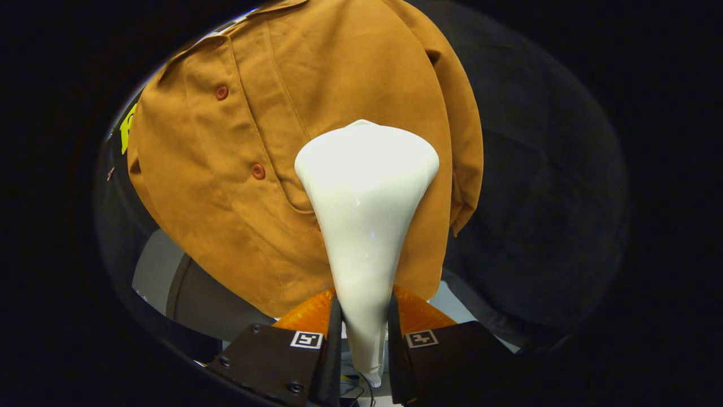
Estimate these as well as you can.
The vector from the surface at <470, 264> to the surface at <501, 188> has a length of 43.8 centimeters.
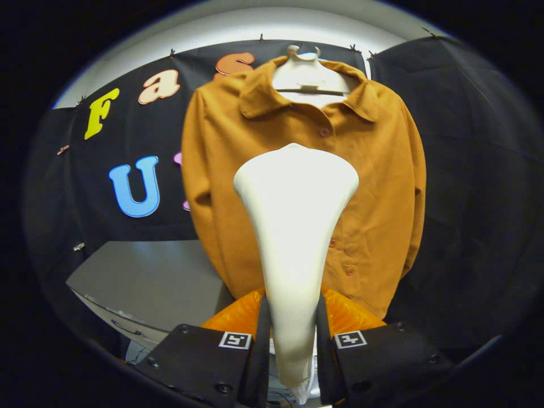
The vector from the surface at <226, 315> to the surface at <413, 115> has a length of 95.8 centimeters.
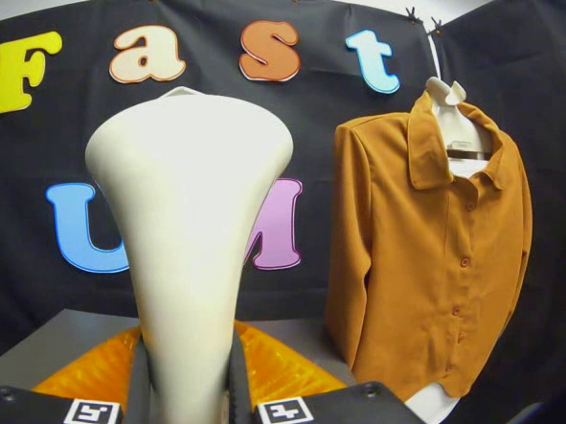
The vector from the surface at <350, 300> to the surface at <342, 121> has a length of 75.2 centimeters.
